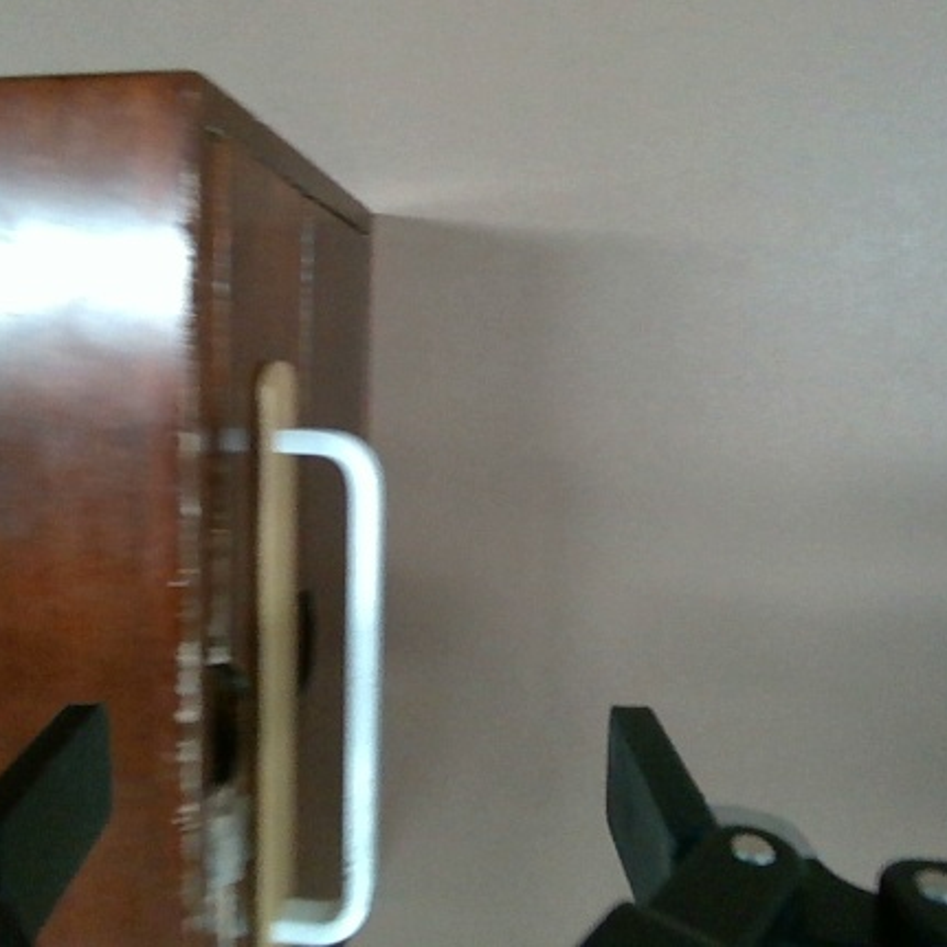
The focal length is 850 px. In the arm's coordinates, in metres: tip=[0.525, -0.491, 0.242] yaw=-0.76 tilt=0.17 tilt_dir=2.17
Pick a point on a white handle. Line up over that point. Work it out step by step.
White handle: pixel (304, 915)
Going straight down, the gripper lands at: (474, 529)
Offset right in the image ≈ -0.041 m
Offset up in the image ≈ -0.097 m
Image right, in the arm's axes = (cos(yaw), sin(yaw)) = (cos(-0.76), sin(-0.76)) = (0.725, -0.689)
Image up, in the arm's axes = (-sin(yaw), cos(yaw)) = (0.689, 0.725)
Move = offset right · image right + offset up · image up = -0.041 · (0.725, -0.689) + (-0.097) · (0.689, 0.725) = (-0.097, -0.042) m
Target = tip + move = (0.525, -0.491) + (-0.097, -0.042) = (0.428, -0.533) m
Length of the move = √((-0.097)² + (-0.042)²) = 0.106 m
Lined up to begin with (within 0.02 m)? 0.106 ≥ 0.02, so no
